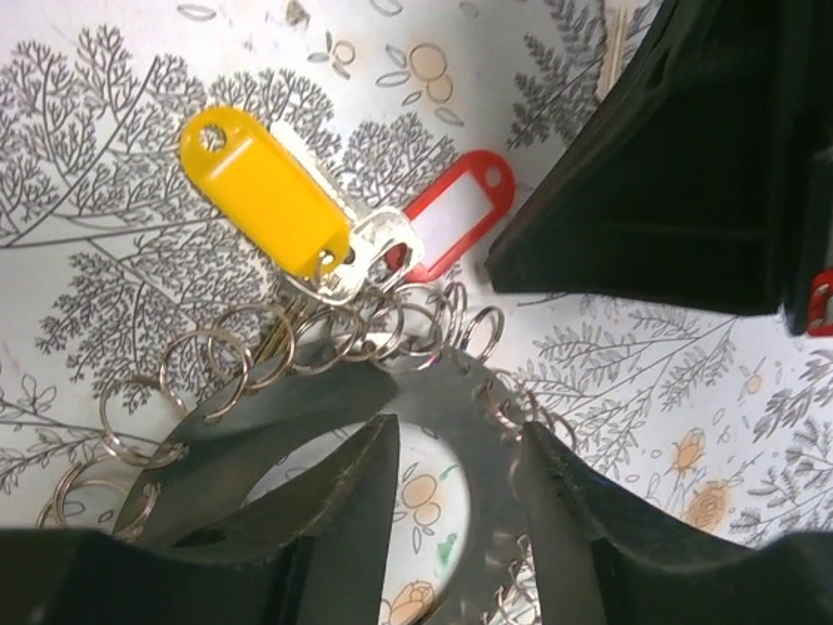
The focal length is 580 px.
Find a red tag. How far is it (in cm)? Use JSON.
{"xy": [466, 201], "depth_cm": 17.9}
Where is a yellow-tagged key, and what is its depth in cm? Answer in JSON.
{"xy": [245, 171], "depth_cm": 14.4}
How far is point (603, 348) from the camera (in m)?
0.222
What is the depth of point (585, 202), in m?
0.150
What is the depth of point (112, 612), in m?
0.034
